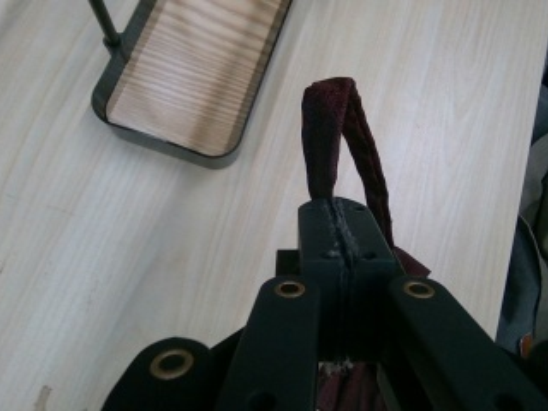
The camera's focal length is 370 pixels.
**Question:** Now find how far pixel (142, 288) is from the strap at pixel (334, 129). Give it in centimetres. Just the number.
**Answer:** 18.8

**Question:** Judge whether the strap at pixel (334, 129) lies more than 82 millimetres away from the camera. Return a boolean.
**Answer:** True

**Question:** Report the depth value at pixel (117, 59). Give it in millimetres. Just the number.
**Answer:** 256

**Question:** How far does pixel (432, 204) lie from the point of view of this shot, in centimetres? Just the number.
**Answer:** 28.5

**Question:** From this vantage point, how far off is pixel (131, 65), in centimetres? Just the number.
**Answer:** 27.0

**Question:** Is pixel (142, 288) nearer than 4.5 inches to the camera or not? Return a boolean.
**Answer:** False

